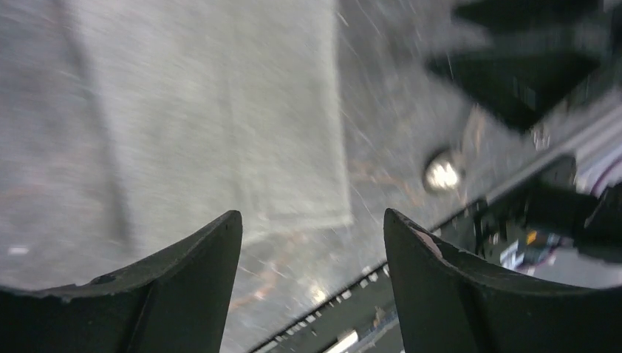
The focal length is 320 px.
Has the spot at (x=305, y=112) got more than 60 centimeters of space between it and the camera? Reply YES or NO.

NO

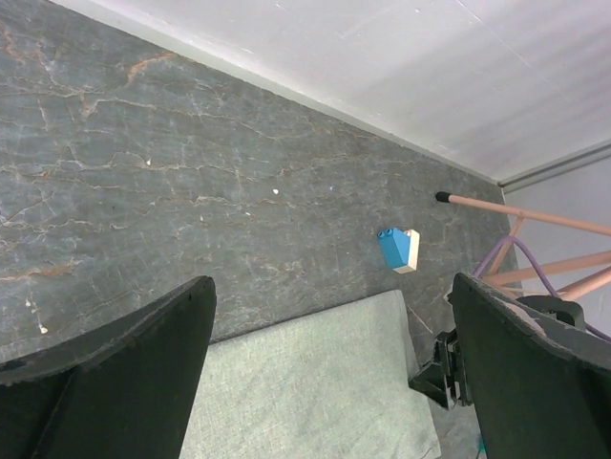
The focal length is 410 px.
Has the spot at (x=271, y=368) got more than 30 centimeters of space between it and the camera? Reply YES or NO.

YES

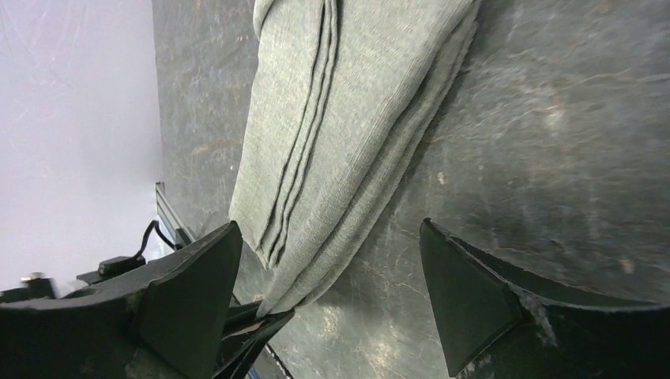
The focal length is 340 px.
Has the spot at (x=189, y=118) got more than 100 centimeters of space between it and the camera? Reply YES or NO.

NO

